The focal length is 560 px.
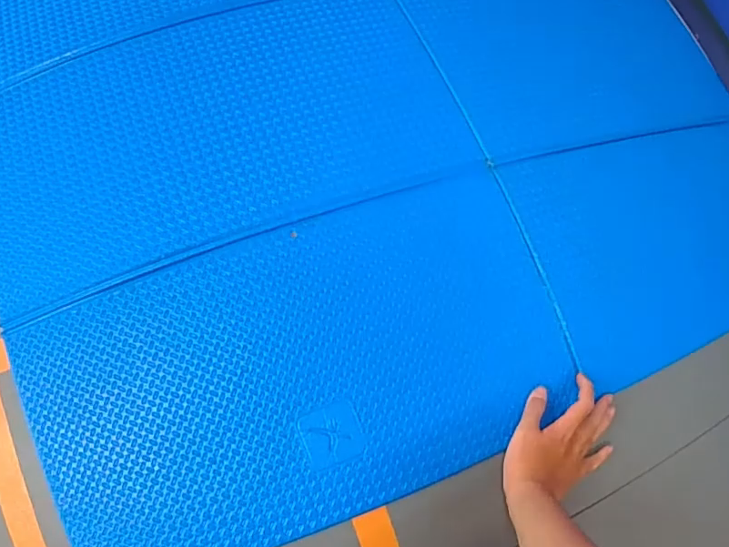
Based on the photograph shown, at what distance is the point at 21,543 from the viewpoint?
46.7 cm

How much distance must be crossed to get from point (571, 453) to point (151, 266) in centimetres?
51.9

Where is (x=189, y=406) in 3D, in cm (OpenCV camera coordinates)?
(-18.2, 13.7, 55.2)

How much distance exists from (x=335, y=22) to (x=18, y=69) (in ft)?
1.46

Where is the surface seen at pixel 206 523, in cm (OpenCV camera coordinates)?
(-16.1, 25.5, 51.8)

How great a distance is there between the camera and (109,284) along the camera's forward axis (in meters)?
0.57

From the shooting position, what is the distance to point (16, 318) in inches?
21.09

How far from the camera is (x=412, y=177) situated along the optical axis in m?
0.68

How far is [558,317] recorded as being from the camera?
66.4cm

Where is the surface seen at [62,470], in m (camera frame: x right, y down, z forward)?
(-0.318, 0.199, 0.501)

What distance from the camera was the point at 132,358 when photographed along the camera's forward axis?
55.2cm

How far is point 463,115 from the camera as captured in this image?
722mm

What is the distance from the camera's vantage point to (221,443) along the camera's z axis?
546 millimetres

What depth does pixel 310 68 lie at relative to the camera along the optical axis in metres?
0.70
